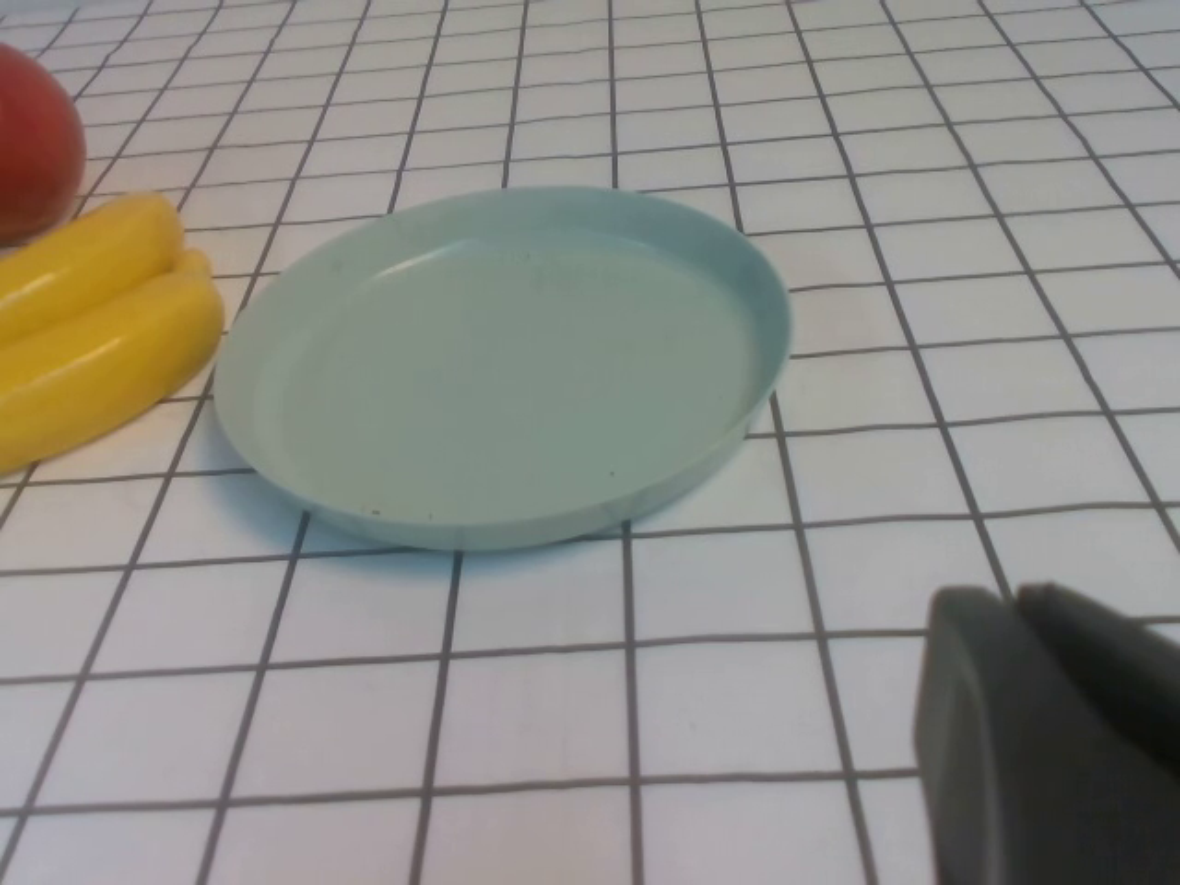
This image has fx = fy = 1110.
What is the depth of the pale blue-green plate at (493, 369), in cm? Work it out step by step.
Actual size ≈ 18.7 cm
Opposite edges: (217, 401), (787, 338)
Apparent size = √((787 - 217)² + (401 - 338)²) = 573 px
Depth = focal length × actual size / apparent size = 1110 × 18.7 / 573 = 36.2 cm
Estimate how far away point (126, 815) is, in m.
0.267
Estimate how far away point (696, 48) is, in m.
0.601
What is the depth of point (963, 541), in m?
0.309
